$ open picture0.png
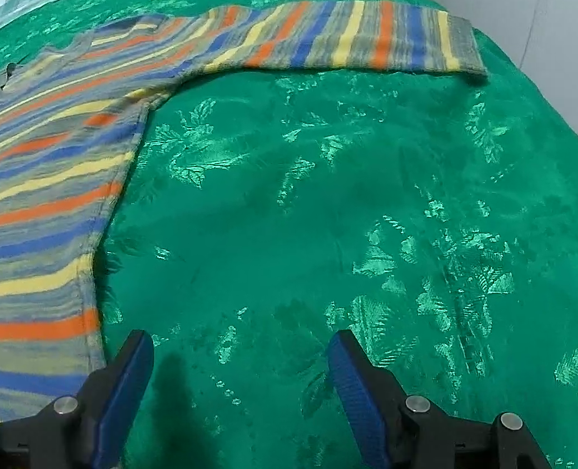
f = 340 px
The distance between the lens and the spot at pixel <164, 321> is 5.4 in.
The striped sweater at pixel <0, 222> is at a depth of 6.7 in.
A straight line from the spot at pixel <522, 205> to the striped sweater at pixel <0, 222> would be 12.8 in long.
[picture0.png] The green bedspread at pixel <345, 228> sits 6.2 in from the camera.
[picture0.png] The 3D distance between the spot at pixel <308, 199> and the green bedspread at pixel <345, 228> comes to 0.9 in.
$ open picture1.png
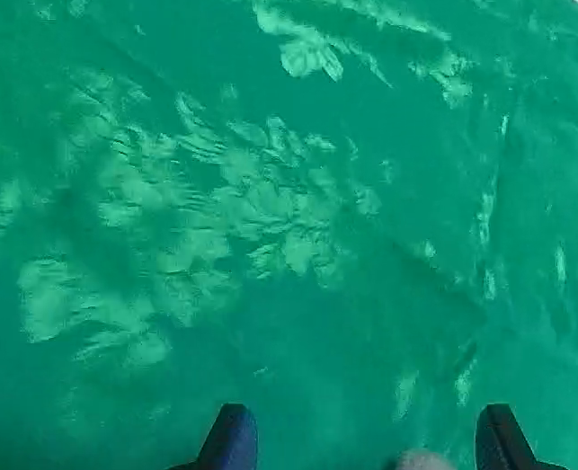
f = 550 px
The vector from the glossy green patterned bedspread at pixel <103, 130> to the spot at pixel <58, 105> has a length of 0.9 in.
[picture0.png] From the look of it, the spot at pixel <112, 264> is 6.0 in from the camera.
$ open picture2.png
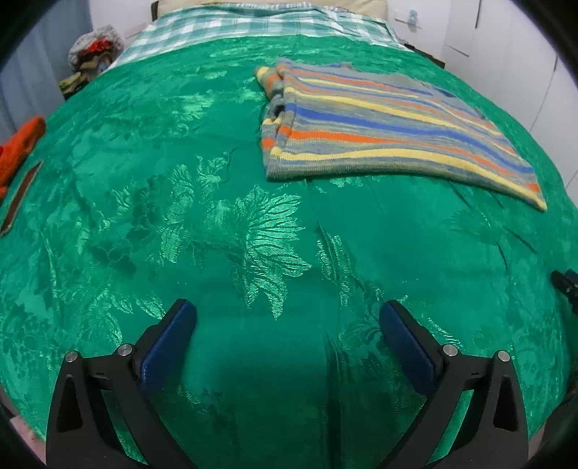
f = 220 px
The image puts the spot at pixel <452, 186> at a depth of 6.1 in.
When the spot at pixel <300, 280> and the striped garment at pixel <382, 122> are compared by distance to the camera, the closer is the spot at pixel <300, 280>.
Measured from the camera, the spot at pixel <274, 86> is 8.1 in away.
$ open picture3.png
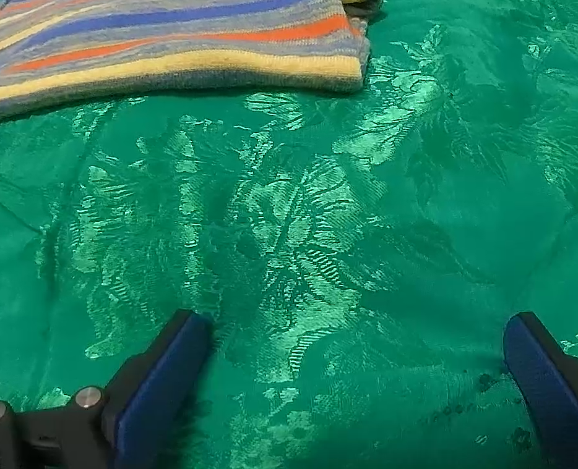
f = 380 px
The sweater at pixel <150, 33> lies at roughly 6.1 in from the camera.
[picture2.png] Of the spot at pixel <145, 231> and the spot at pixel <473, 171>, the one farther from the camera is the spot at pixel <473, 171>.
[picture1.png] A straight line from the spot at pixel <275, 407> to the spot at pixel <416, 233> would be 4.6 in long.
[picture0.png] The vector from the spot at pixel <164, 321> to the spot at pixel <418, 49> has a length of 10.1 in.
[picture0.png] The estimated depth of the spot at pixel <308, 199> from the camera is 6.6 in.
